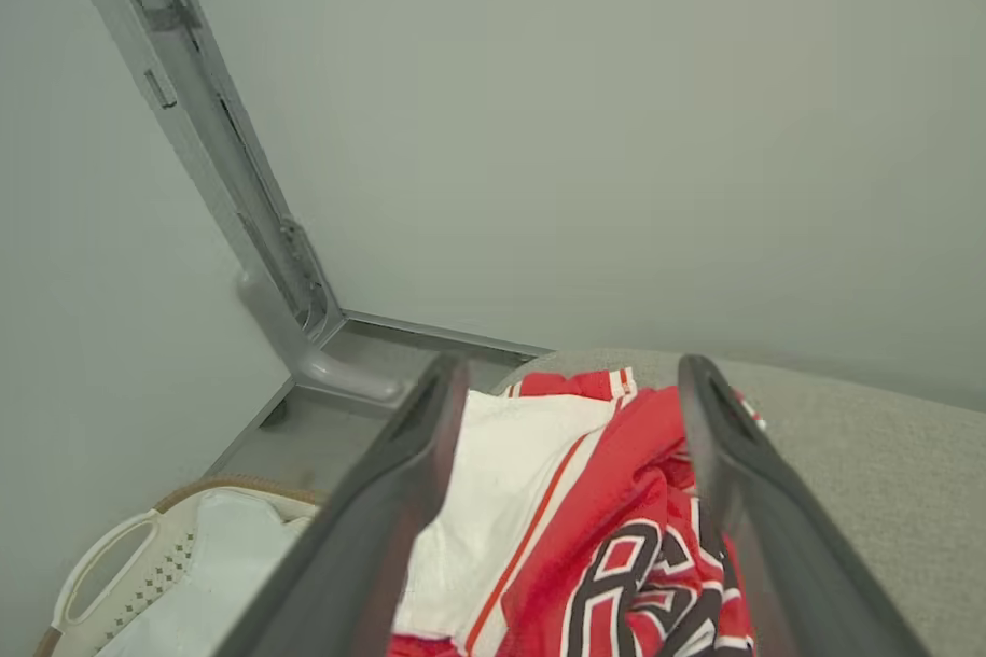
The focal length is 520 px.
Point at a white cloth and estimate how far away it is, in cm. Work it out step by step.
Location: (519, 431)
Opposite edges: (454, 643), (544, 396)
Apparent span = sqrt((544 - 454)^2 + (643 - 396)^2) = 263 px
Physical span ≈ 11.9 cm
Distance from the camera = focal length * physical span / apparent span = 520 * 11.9 / 263 = 23.5 cm
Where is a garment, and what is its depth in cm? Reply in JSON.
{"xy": [586, 643], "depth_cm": 15.4}
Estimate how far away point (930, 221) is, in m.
0.46
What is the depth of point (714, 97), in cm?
44.9
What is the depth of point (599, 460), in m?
0.20
